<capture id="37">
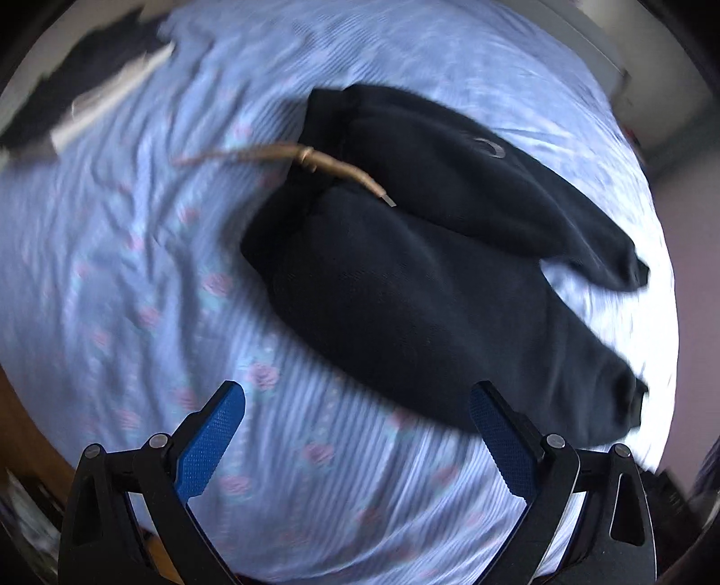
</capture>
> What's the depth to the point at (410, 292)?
The point at (410, 292) sits about 6.4 inches away.
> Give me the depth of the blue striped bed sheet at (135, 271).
6.6 inches, roughly.
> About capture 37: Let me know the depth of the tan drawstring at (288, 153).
Estimated at 7.2 inches.
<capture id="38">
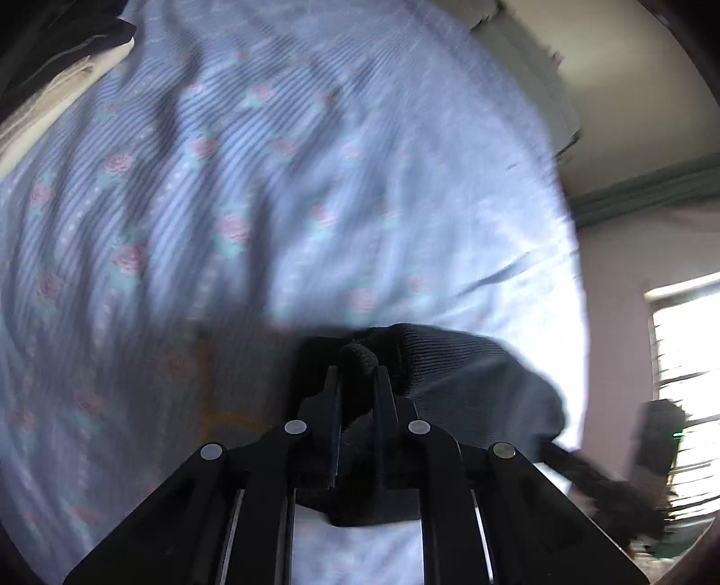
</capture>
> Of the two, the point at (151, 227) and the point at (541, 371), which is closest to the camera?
The point at (151, 227) is closer to the camera.
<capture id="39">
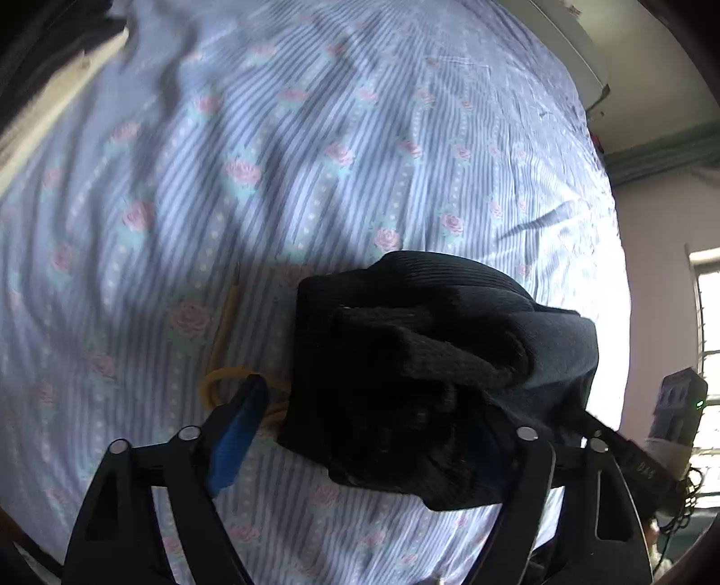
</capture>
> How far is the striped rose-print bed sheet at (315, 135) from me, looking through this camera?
It's about 6.4 inches away.
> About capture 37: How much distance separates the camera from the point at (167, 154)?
Roughly 7.2 inches.
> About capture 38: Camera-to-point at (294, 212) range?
It's about 7.3 inches away.
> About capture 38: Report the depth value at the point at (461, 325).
Approximately 10.8 inches.
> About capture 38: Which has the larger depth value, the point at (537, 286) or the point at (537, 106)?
The point at (537, 106) is more distant.
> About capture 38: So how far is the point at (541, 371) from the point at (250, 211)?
About 20.3 inches, straight-line.
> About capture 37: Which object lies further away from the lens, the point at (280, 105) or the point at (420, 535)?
The farther one is the point at (280, 105).
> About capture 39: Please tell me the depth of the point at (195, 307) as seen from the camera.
Maybe 5.1 inches.
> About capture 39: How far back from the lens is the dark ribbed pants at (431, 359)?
Maybe 3.3 inches.
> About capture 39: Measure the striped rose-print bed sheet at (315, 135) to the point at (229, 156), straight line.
roughly 2.4 inches
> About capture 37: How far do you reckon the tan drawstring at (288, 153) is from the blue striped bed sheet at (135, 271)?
Roughly 6.0 inches.
